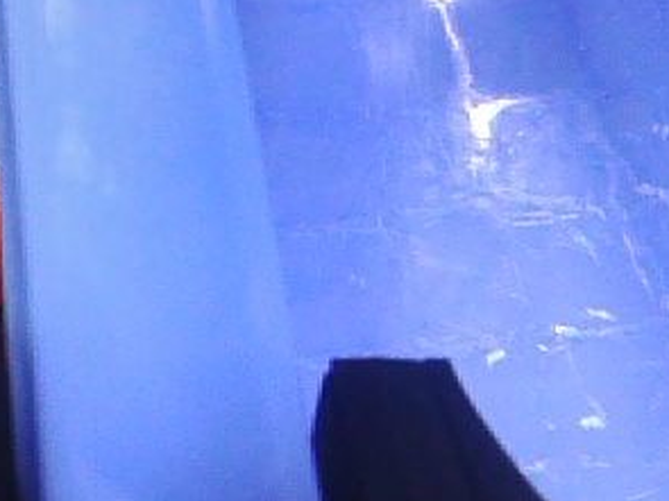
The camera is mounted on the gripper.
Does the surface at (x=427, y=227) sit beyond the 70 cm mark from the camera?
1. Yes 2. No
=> 2
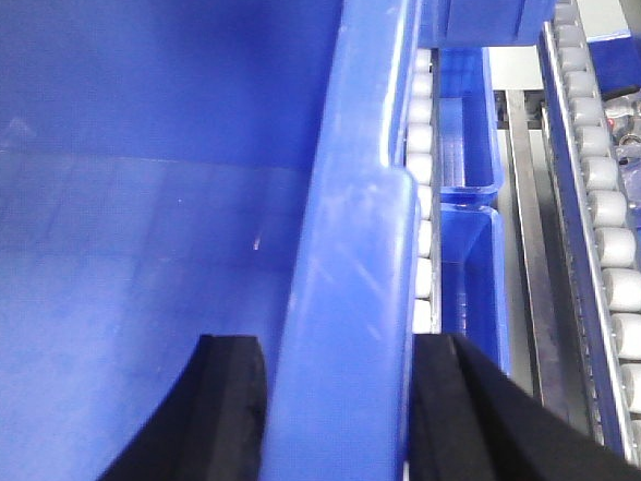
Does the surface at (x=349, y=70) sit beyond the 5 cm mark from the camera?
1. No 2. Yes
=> 2
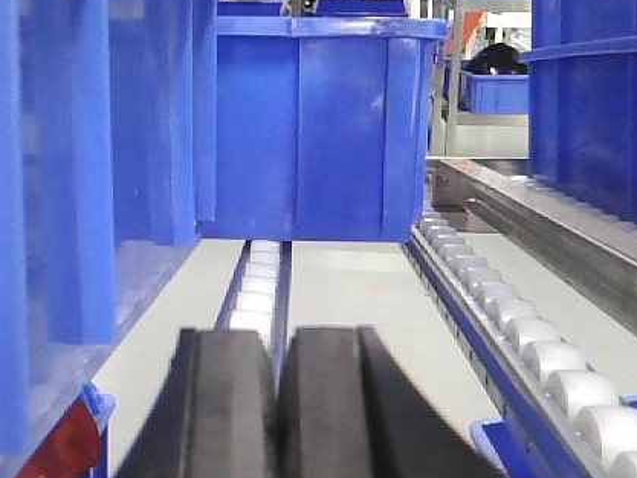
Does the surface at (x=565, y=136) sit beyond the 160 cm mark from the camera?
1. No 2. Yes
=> 1
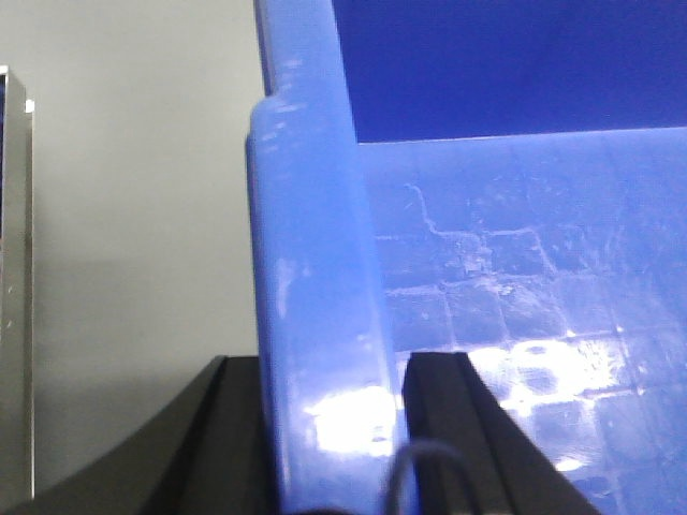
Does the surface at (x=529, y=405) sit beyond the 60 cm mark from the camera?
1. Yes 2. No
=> 2
